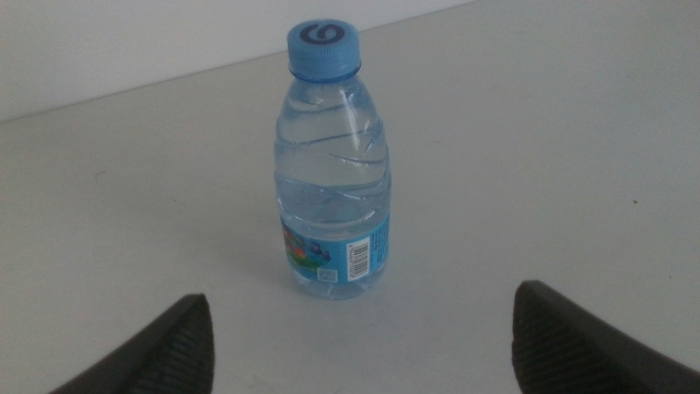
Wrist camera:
Q1. Which direction, left or right, aligns the end effector with the bottle at (331, 151)? Tell me briefly.
A1. Pretty sure it's left.

Q2. Along the direction of approach, how far does the bottle at (331, 151) lie ahead of the tips? Tell me briefly.
A2. 0.124 metres forward.

Q3. In the gripper's frame of reference, is the bottle at (331, 151) up or down from the jaws' axis, and how much? Tell me briefly.
A3. Go 0.005 metres up.

